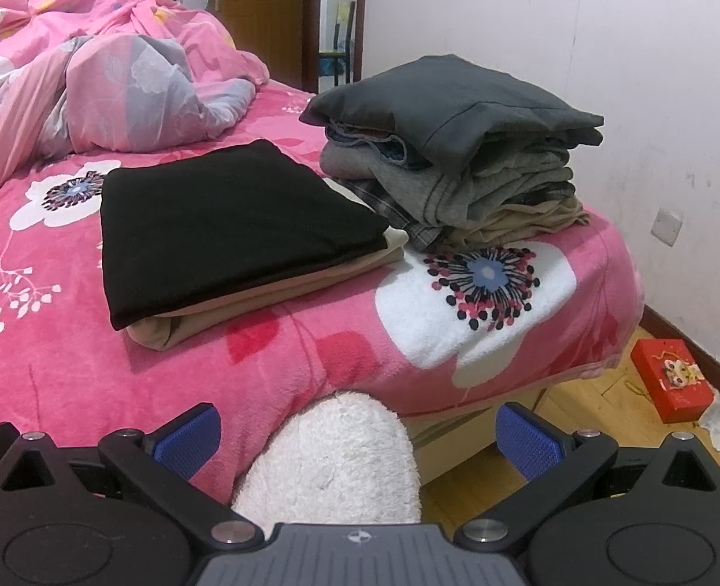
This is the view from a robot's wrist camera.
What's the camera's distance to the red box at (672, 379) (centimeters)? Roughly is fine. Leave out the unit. 86
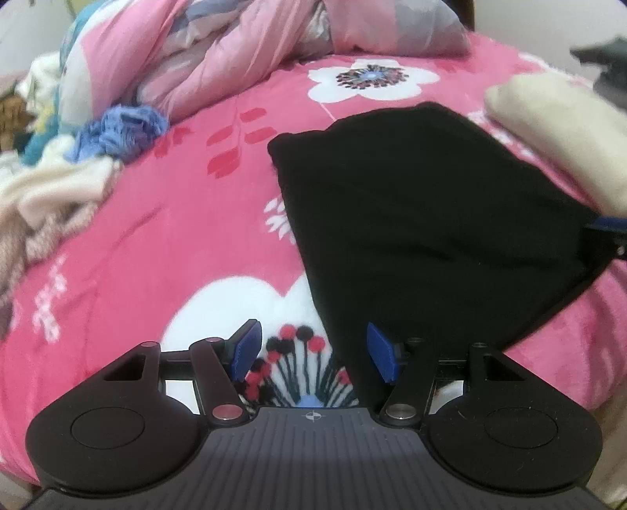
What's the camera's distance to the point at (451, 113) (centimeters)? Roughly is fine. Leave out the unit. 28
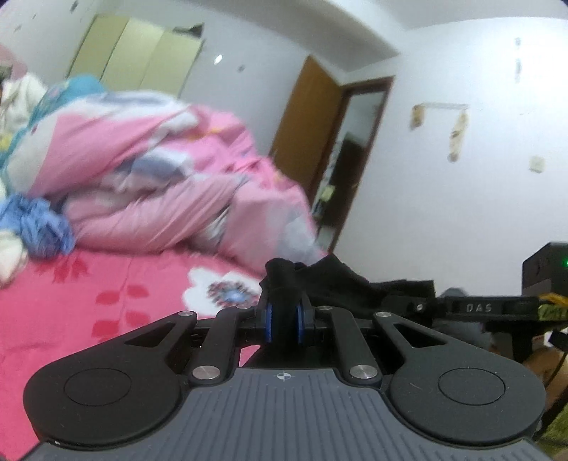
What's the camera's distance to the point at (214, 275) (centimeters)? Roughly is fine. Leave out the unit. 66
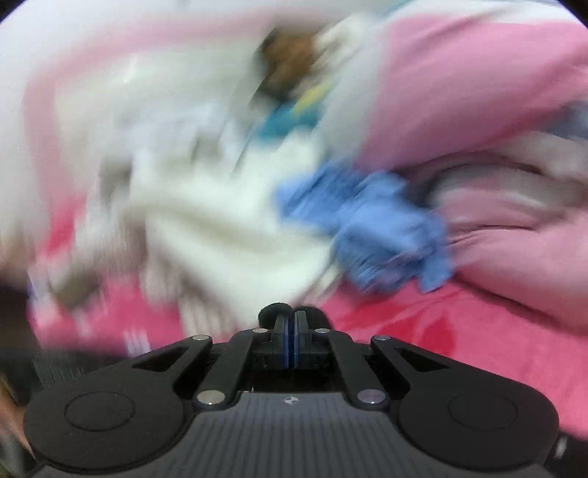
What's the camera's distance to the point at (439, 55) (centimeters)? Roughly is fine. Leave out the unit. 21
